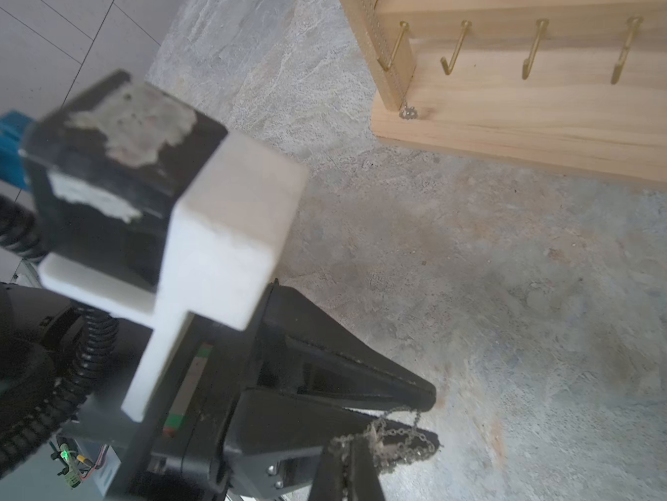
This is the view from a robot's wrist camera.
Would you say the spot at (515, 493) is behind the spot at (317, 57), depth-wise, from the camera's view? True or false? False.
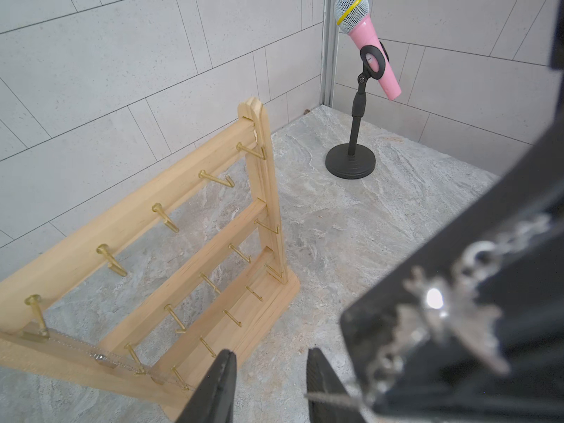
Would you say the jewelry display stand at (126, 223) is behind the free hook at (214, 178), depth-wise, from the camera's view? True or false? False.
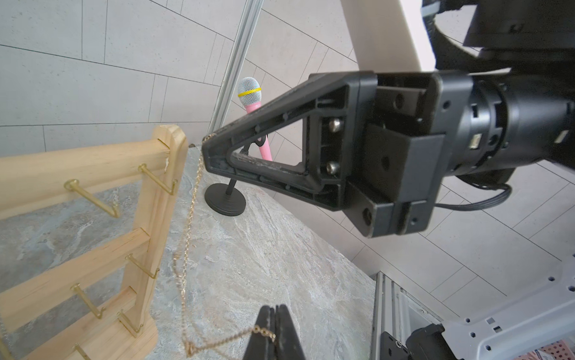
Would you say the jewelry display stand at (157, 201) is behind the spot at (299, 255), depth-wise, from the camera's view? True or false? False.
